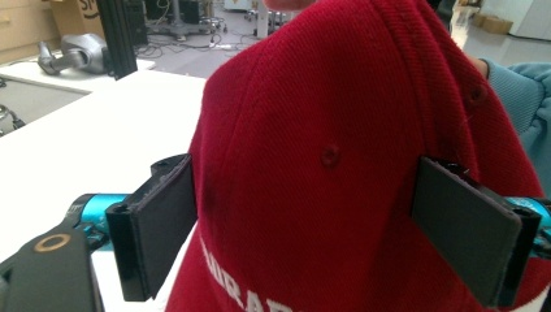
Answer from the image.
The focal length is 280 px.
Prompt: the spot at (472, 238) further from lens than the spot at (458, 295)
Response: No

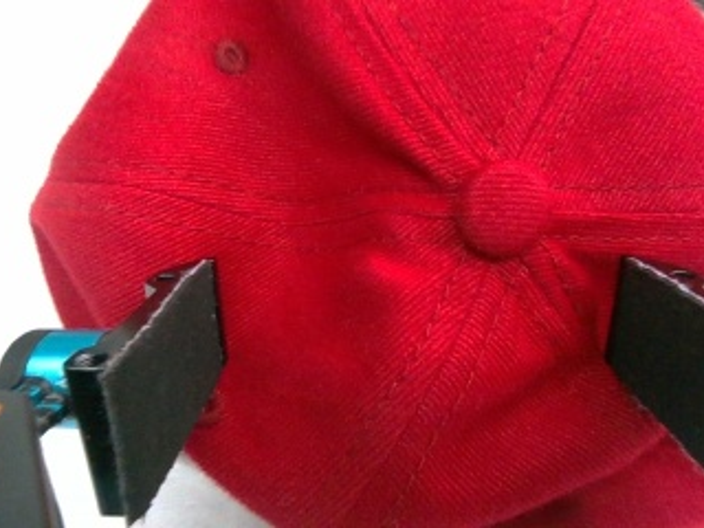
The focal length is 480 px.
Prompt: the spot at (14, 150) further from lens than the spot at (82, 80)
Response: No

